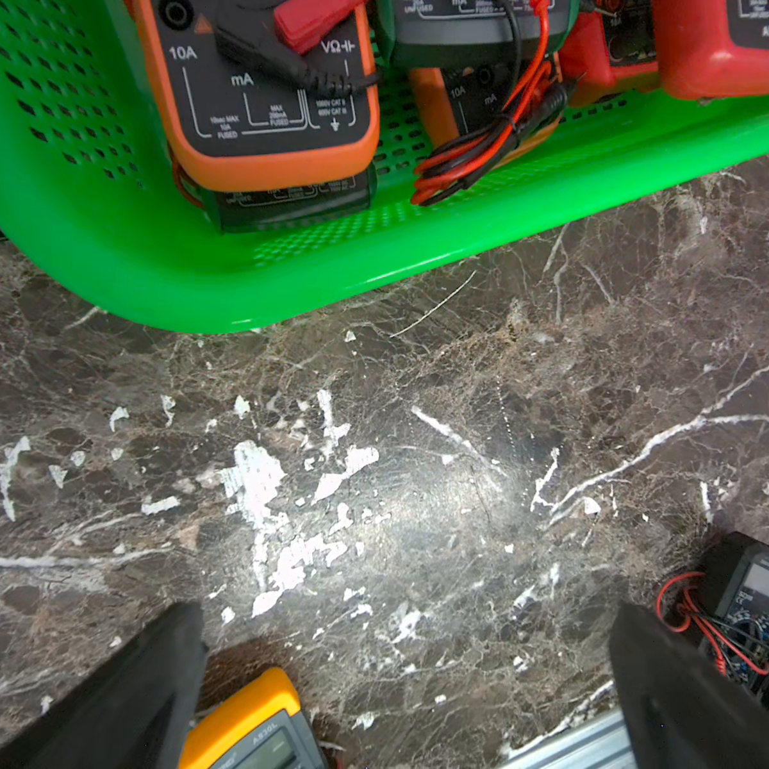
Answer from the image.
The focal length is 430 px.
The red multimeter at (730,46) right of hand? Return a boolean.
True

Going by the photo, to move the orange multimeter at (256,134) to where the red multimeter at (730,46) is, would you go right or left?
Right

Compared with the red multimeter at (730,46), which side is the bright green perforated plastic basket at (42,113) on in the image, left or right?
Left

